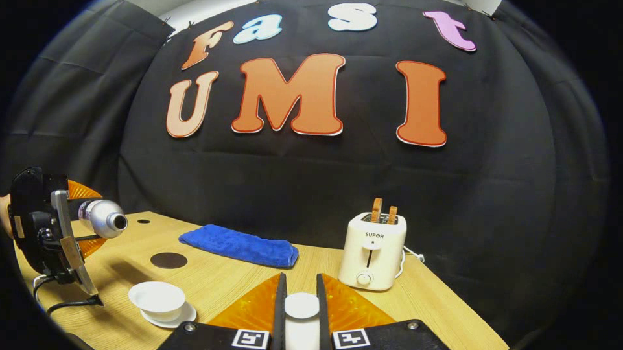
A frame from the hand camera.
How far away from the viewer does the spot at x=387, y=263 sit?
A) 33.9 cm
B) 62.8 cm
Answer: A)
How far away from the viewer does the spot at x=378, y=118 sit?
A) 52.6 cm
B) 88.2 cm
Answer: A)
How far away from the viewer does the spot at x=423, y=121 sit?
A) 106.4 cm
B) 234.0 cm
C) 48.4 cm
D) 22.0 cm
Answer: C)
